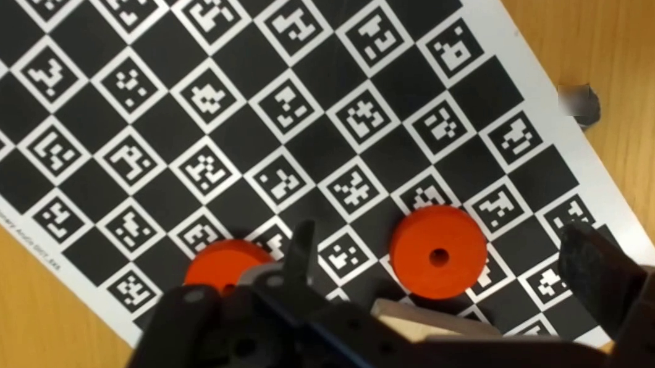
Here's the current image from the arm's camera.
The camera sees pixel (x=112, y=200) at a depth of 180 mm.
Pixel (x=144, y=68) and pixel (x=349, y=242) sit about 99 mm from each other.
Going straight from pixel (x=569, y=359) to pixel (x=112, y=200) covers 163 mm.
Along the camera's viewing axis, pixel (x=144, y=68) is 164 mm out.
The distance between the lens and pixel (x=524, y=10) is 169 mm.
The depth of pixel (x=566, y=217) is 171 mm.
